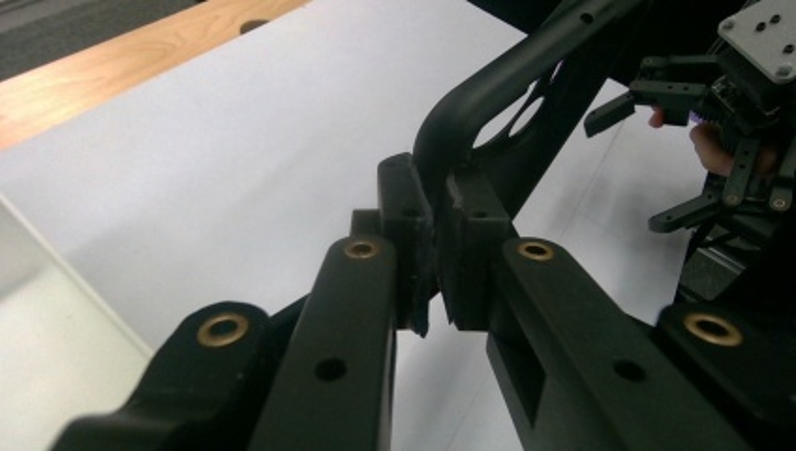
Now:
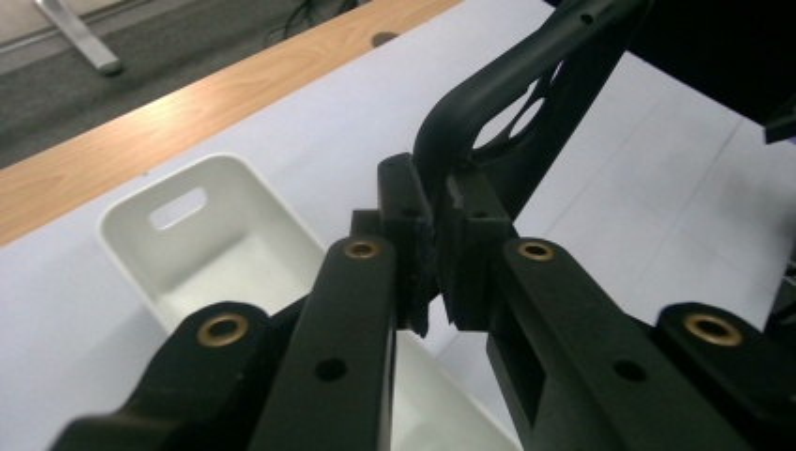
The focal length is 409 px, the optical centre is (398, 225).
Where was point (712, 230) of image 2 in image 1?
[613, 212]
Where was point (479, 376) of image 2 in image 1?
hidden
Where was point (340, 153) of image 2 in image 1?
[187, 155]
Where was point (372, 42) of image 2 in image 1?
[241, 30]
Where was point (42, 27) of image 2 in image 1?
out of view
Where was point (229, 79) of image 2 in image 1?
[53, 76]
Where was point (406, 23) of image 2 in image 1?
[281, 10]
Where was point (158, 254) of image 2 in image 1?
out of view
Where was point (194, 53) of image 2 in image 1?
hidden
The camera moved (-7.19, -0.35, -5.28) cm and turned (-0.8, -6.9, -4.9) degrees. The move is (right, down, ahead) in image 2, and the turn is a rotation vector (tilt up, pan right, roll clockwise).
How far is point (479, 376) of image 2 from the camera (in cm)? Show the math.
Match in image 1: hidden, so can't triangulate
Depth ≈ 31.5 cm
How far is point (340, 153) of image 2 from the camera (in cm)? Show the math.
Match in image 1: (187, 155)
Lens distortion: small
Corrected for the turn = (187, 155) rotated by (0.8, 6.9, 4.9) degrees = (252, 138)
Parallax in x = 252 - 340 = -88 px
Pixels from centre = 252 - 398 = -146 px
Depth = (focal length · move right - pixels from centre · move ahead) / parallax = (409 · (-7.19) - (-146) · (-5.28)) / (-88) = (-2940.71 - 770.88) / (-88) = -3711.59 / (-88) = 42.2 cm
